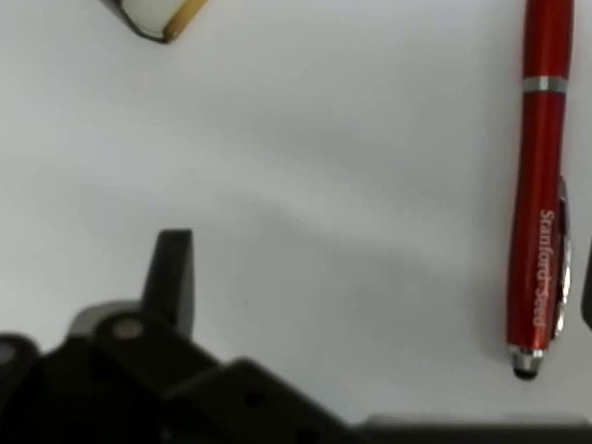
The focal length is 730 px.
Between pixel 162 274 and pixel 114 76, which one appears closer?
pixel 162 274

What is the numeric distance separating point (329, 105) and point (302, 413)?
6.04 inches

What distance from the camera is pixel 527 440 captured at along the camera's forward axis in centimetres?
9.7

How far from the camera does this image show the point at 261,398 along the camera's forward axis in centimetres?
9.3

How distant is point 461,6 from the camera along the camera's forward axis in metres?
0.223

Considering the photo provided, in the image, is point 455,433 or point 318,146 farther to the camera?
point 318,146

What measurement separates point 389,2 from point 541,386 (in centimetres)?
12.2

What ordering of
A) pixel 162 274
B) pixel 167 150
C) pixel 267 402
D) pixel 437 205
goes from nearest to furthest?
pixel 267 402, pixel 162 274, pixel 437 205, pixel 167 150

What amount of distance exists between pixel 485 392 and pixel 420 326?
2.5cm

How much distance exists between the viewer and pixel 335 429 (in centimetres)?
8.8

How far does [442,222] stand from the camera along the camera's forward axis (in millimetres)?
220

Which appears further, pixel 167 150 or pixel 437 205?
pixel 167 150

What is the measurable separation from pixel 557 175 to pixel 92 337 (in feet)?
0.470

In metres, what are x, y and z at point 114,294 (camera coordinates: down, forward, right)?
(0.025, 0.246, -0.062)

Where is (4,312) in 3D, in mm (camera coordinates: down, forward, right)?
(32, 257, -104)

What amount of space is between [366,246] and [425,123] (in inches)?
1.64

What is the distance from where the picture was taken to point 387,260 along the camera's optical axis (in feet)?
0.733

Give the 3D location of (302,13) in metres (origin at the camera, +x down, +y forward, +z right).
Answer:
(-0.068, 0.235, 0.002)

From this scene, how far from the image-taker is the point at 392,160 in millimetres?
225

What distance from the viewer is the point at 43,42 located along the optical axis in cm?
26.0

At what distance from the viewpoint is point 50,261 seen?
254 mm

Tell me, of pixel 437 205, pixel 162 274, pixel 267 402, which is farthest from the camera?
pixel 437 205

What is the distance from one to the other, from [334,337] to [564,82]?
0.326 feet
